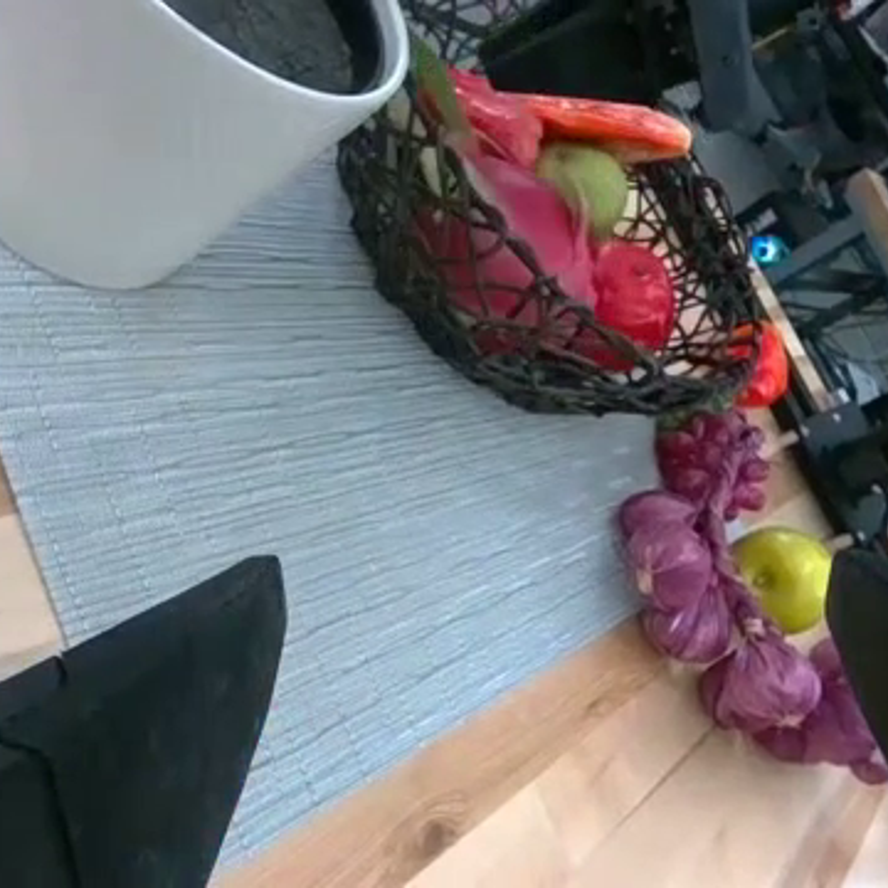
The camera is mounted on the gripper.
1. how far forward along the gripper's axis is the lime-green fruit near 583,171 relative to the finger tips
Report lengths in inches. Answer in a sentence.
The along-axis distance from the fingertips to the lime-green fruit near 583,171 works out to 17 in.
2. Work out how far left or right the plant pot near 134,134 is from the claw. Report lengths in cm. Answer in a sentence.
The lateral move that lines the hand up with the plant pot near 134,134 is 12 cm left.
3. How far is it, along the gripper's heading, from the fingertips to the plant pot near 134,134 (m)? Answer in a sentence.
Moving straight along its axis, the tool tip reaches the level of the plant pot near 134,134 after 0.16 m.
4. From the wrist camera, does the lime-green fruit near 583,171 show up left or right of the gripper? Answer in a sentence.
The lateral correction needed for the lime-green fruit near 583,171 is to the right.
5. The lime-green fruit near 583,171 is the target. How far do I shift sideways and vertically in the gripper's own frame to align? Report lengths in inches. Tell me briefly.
Shift 2 in right and 2 in up.
